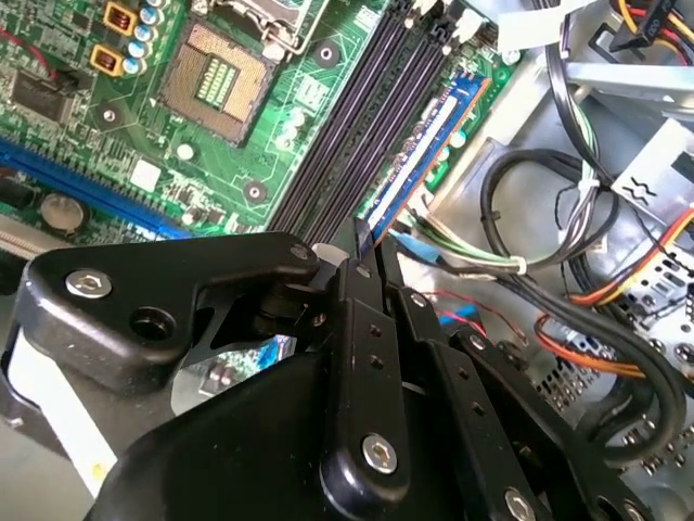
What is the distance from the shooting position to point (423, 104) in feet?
0.66

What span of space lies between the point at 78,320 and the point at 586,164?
0.20 meters

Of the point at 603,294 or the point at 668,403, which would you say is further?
the point at 603,294

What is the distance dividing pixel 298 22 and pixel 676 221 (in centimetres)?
18.6

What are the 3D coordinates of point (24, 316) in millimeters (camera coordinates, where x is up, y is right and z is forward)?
(-9, -50, 66)

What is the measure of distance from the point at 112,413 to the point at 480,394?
0.221ft

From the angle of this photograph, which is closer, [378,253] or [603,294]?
[378,253]

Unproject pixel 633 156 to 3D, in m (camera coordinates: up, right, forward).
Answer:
(0.055, 0.155, 0.229)

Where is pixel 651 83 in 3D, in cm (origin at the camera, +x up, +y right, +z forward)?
(5.8, 10.0, 13.9)

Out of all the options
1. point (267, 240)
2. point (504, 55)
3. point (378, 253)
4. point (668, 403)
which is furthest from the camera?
point (504, 55)

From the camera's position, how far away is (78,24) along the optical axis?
0.18m

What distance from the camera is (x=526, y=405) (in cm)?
9.6

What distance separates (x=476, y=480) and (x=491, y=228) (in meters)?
0.18

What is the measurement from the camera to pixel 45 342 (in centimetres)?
6.5

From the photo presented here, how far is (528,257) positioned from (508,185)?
0.161ft

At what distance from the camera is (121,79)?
0.20 metres

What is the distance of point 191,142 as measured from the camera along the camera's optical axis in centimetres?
20.9

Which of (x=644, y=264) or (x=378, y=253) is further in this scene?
(x=644, y=264)

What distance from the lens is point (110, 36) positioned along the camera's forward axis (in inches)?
7.33

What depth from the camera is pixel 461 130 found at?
20.6 cm

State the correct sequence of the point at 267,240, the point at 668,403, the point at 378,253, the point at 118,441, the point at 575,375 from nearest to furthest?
1. the point at 118,441
2. the point at 267,240
3. the point at 378,253
4. the point at 668,403
5. the point at 575,375

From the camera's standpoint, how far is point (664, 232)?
189 millimetres

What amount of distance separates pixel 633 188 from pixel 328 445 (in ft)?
0.61
